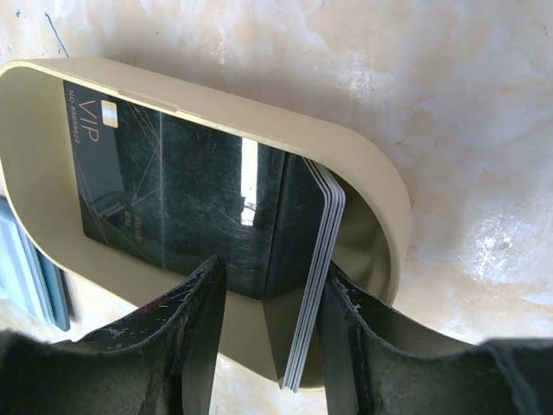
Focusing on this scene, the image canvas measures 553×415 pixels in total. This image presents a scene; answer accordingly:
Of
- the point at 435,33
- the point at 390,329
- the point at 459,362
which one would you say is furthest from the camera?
the point at 435,33

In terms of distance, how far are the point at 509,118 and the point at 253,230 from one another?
0.104 meters

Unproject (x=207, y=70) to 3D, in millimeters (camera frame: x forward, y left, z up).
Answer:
(161, 29, 59)

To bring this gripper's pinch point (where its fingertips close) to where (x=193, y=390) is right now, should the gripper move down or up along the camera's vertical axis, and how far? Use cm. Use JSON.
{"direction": "down", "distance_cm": 2.3}

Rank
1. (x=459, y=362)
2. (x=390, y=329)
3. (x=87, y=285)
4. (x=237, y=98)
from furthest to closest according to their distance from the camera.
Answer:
(x=87, y=285) → (x=237, y=98) → (x=390, y=329) → (x=459, y=362)

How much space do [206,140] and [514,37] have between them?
0.113m

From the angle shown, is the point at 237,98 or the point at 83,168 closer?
the point at 237,98

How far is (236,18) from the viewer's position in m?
0.146

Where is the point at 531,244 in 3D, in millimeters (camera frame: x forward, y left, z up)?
(129, -90, -13)

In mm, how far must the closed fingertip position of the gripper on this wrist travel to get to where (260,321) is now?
38

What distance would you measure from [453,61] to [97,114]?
0.146 metres

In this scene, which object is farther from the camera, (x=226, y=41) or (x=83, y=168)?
(x=83, y=168)

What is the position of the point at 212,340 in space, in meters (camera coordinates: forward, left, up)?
(0.113, 0.019, -0.040)

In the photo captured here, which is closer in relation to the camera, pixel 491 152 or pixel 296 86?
pixel 491 152

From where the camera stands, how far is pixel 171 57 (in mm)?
166

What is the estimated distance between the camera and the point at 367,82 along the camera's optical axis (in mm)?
134

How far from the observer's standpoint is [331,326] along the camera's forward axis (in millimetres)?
105

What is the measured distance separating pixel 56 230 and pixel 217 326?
129 mm

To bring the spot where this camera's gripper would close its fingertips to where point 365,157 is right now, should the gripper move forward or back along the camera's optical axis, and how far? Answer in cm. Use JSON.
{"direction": "back", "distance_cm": 2.8}

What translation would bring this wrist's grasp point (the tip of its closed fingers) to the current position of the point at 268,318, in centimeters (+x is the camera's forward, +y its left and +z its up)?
(2.0, 0.1, -2.9)

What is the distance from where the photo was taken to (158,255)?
0.190 metres

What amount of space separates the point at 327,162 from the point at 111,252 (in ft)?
0.460

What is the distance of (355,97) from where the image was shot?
0.138m

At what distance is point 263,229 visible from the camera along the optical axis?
161 millimetres

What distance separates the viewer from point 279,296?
0.525ft

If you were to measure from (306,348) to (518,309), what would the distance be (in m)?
0.083

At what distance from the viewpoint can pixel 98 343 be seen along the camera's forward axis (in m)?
0.063
